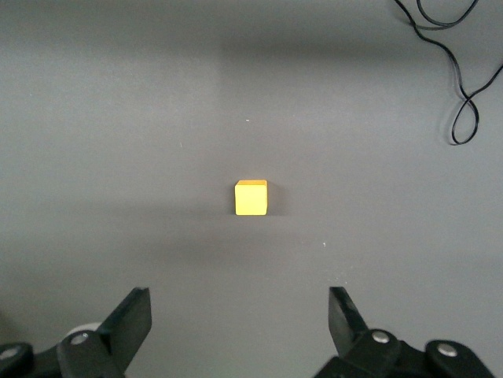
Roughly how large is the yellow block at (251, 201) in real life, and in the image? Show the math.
True size ≈ 5.5 cm
Opposite edges: (251, 180), (251, 214)
Size in pixels = 214 - 180 = 34 px
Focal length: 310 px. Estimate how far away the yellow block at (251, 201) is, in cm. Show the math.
Depth = focal length * true size / size in pixels = 310 * 5.5 / 34 = 50.1 cm
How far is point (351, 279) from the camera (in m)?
0.561
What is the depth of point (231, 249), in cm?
56.6
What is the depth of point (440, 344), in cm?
9.7
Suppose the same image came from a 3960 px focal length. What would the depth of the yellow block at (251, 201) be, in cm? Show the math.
Depth = focal length * true size / size in pixels = 3960 * 5.5 / 34 = 640.6 cm
